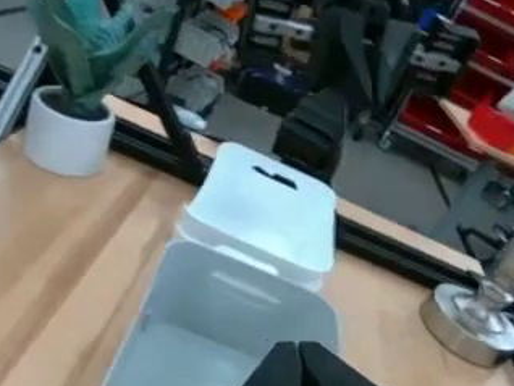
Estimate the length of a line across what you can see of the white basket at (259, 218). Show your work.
Real span ≈ 13.4 cm
Opposite edges: (203, 187), (333, 242)
Apparent span = sqrt((333 - 203)^2 + (242 - 187)^2) = 141 px
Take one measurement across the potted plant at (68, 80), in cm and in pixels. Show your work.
Real span ≈ 18.2 cm
Opposite edges: (31, 158), (101, 12)
Apparent span = sqrt((101 - 31)^2 + (158 - 12)^2) = 162 px
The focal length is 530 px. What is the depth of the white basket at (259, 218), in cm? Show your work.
Distance = focal length * real span / apparent span = 530 * 13.4 / 141 = 50.4 cm
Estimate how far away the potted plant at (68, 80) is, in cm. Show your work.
Distance = focal length * real span / apparent span = 530 * 18.2 / 162 = 59.5 cm
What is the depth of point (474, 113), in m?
2.366
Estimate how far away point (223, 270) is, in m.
0.396
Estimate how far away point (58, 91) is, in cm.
63.4
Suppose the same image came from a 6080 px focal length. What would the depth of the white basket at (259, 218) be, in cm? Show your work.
Distance = focal length * real span / apparent span = 6080 * 13.4 / 141 = 577.8 cm
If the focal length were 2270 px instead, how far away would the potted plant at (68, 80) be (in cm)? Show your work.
Distance = focal length * real span / apparent span = 2270 * 18.2 / 162 = 255.0 cm
